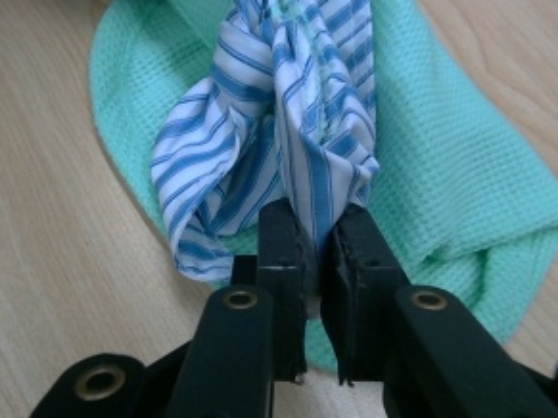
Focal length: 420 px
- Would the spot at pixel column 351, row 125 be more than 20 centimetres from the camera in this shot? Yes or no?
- no
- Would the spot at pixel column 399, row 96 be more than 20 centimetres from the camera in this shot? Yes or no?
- no
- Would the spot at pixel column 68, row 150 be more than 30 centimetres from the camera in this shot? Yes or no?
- no
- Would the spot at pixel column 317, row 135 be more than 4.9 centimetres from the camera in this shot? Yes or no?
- yes
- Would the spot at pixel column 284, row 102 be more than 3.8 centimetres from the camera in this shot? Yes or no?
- yes
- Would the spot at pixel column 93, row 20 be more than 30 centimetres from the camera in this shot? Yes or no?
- no
